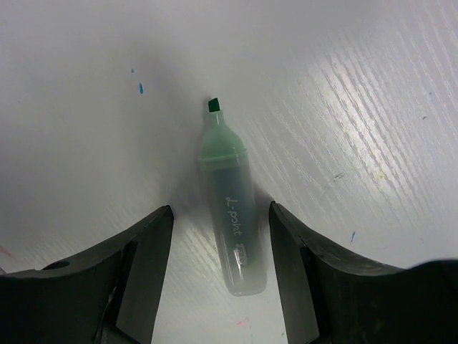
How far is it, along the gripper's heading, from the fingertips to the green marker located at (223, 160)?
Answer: 1.1 cm.
